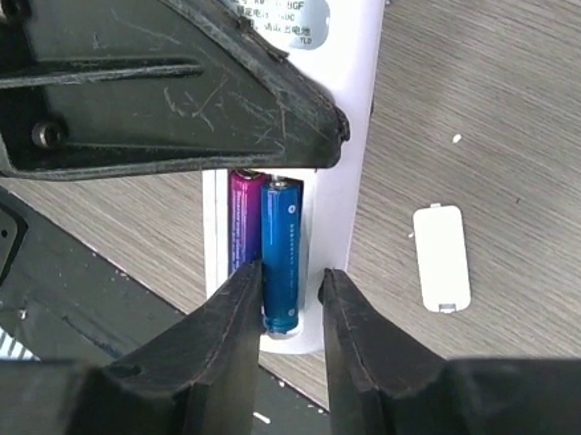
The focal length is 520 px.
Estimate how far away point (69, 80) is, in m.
0.116
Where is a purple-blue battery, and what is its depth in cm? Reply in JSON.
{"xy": [247, 183], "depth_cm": 13.6}
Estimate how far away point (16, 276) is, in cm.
40.1
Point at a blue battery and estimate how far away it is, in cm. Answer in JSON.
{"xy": [281, 195], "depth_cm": 13.2}
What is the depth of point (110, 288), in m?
0.377
